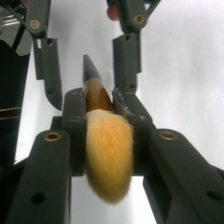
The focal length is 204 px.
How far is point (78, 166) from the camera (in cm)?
8.3
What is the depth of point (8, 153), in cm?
24.6
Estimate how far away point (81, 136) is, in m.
0.080
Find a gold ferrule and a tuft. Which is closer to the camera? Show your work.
Gold ferrule: pixel (94, 97), depth ≈ 10.3 cm
Tuft: pixel (109, 154), depth ≈ 7.4 cm
Comparison: 7.4 < 10.3
Closer to the camera: tuft
